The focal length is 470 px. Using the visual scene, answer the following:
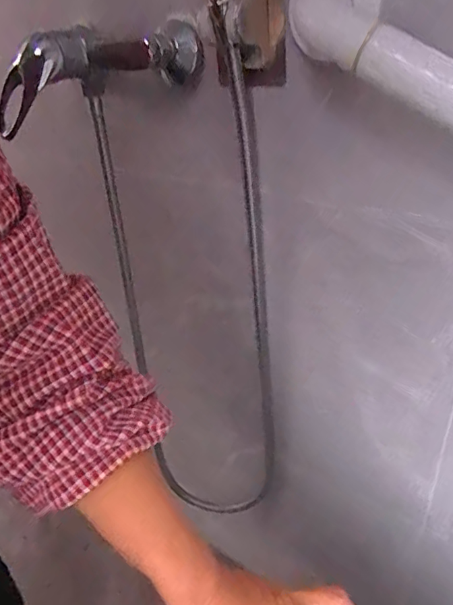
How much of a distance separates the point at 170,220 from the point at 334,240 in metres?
0.23

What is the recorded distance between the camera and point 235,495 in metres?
0.78

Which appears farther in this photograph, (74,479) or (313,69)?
(313,69)

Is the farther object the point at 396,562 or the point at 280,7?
the point at 396,562

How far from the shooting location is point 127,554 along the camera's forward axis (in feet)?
1.02

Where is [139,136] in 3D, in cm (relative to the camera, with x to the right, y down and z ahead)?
(-10.1, -19.4, 54.3)

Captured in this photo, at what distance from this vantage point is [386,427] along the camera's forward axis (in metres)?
0.53

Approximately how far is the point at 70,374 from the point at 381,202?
29.0cm

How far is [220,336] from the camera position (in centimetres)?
67.4

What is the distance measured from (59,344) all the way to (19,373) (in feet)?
0.11

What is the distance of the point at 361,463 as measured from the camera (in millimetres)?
587

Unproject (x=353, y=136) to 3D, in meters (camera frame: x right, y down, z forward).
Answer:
(0.103, -0.134, 0.376)

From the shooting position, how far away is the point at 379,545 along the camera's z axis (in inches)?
25.60

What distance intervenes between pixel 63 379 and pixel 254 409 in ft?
1.52

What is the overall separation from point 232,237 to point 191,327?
0.563ft

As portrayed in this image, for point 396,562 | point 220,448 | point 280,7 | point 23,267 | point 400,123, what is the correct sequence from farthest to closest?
point 220,448, point 396,562, point 280,7, point 400,123, point 23,267

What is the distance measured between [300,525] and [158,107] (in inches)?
25.21

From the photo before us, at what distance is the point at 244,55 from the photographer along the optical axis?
1.262 feet

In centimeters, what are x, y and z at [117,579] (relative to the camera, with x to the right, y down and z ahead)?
(-21.4, 54.3, 91.6)

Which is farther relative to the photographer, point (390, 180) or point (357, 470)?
point (357, 470)

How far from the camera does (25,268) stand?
0.853 feet

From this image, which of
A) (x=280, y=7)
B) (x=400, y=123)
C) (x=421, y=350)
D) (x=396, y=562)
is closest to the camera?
(x=400, y=123)

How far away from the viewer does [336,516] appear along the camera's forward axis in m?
0.68
